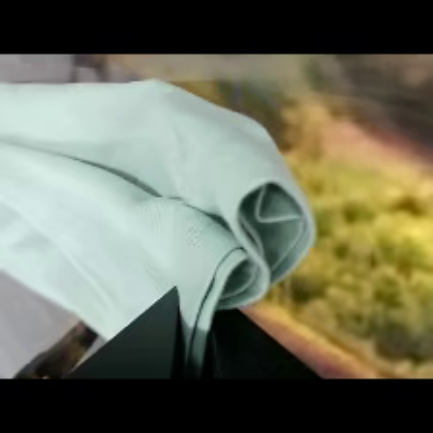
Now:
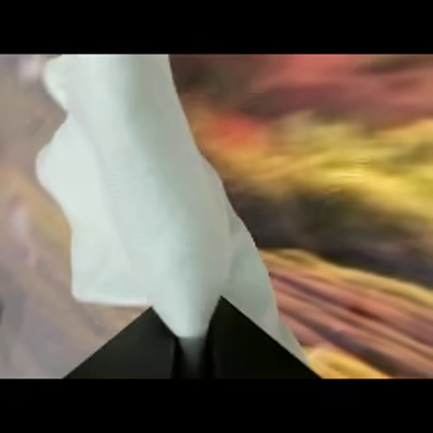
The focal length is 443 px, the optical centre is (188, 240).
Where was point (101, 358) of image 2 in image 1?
on the gripper
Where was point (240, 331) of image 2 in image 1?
on the gripper
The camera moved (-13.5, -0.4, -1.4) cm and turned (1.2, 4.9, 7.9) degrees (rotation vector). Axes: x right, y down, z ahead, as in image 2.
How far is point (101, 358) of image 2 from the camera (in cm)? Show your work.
Match in image 1: it moves with the camera, so can't triangulate
Depth by eye ≈ 13.1 cm
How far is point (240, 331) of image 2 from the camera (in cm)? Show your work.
Match in image 1: it moves with the camera, so can't triangulate
Depth by eye ≈ 14.9 cm
